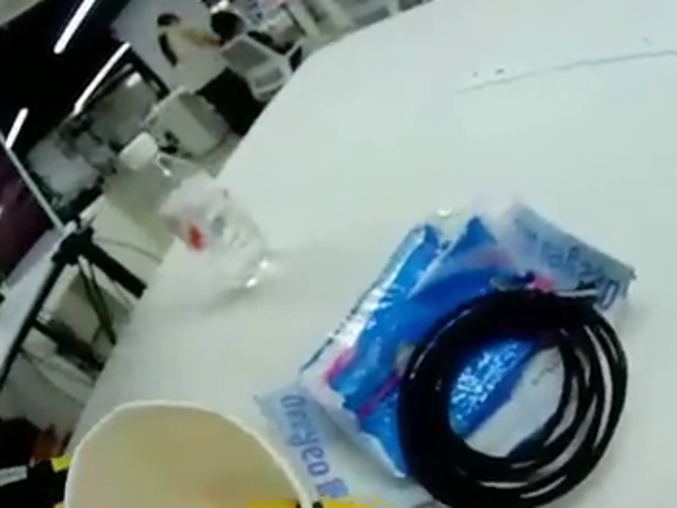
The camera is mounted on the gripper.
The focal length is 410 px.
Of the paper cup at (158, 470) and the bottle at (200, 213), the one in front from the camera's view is the paper cup.
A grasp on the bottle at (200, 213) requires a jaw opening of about 60 mm.
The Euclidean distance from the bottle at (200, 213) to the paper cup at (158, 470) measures 265 mm.
